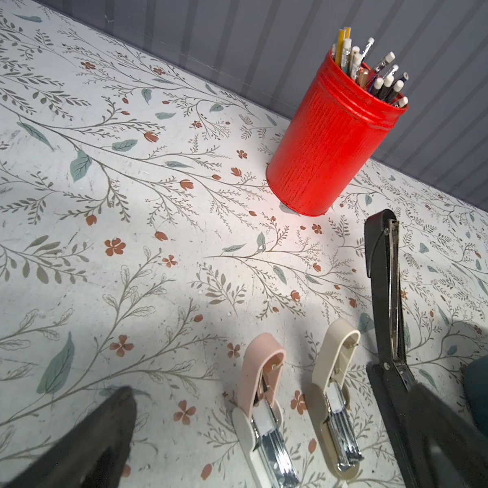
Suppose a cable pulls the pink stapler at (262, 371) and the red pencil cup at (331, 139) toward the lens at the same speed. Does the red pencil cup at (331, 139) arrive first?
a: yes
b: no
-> b
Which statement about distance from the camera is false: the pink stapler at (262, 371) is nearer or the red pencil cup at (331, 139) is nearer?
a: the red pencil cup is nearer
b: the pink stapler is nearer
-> a
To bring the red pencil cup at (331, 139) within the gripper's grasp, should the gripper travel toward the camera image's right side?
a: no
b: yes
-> b
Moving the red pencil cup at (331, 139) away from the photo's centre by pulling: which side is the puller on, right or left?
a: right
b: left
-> a
